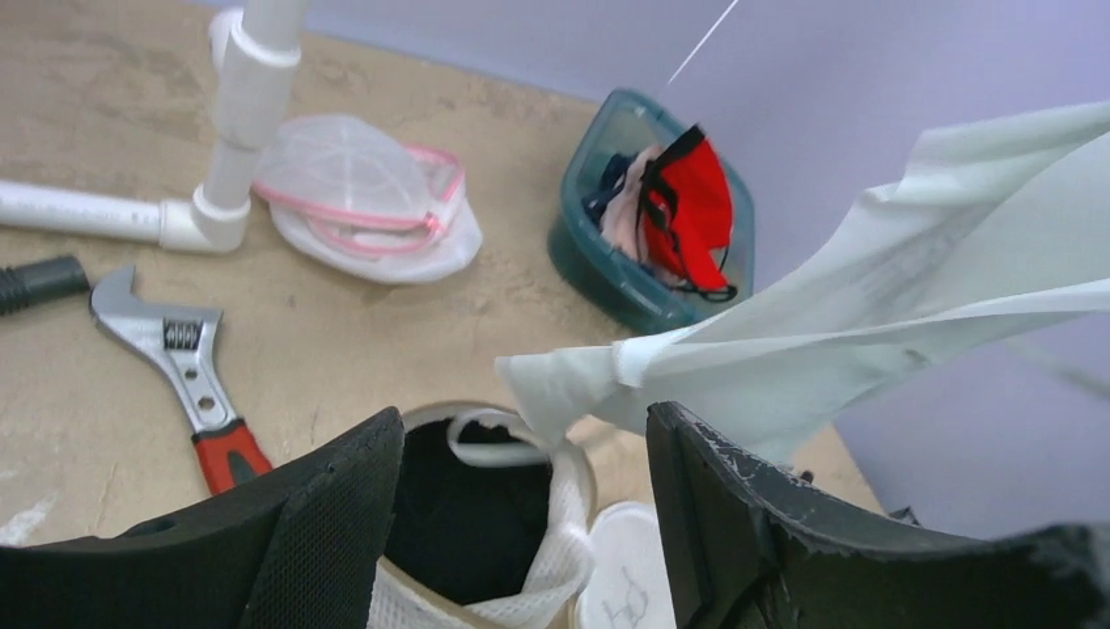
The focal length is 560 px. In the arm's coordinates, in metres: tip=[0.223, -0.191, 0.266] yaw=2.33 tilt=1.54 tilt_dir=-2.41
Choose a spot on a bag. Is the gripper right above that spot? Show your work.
Bag: at (576, 523)
Spot straight below the gripper: (309, 615)
Gap right in the picture ~ 0.132 m
Gap up in the picture ~ 0.054 m
Picture right, in the arm's axes = (cos(yaw), sin(yaw)) = (cos(2.33), sin(2.33)) = (-0.688, 0.725)
Picture up, in the arm's axes = (-sin(yaw), cos(yaw)) = (-0.725, -0.688)
Move = gap right * picture right + gap up * picture up = 0.132 * (-0.688, 0.725) + 0.054 * (-0.725, -0.688) = (-0.130, 0.059) m
New position = tip + move = (0.223, -0.191) + (-0.130, 0.059) = (0.093, -0.132) m
Length of the move = sqrt((-0.130)**2 + 0.059**2) = 0.143 m
Lined up (within 0.02 m)? 0.143 >= 0.02, so no
